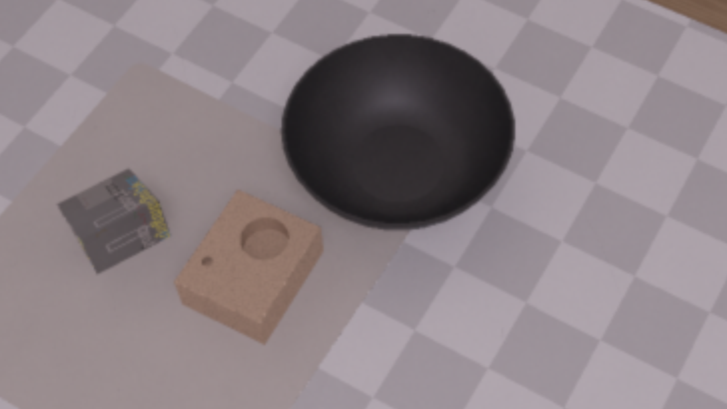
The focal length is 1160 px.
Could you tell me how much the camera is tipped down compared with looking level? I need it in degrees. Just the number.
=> 59
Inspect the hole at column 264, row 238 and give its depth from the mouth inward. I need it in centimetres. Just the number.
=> 1.7
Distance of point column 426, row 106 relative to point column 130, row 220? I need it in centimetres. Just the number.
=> 24.7
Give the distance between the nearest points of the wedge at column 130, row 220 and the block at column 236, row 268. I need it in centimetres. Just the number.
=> 3.8
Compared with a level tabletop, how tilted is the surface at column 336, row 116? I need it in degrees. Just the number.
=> 42
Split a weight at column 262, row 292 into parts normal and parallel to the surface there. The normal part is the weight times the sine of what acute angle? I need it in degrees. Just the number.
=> 89
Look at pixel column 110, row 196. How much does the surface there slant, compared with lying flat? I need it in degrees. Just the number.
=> 36
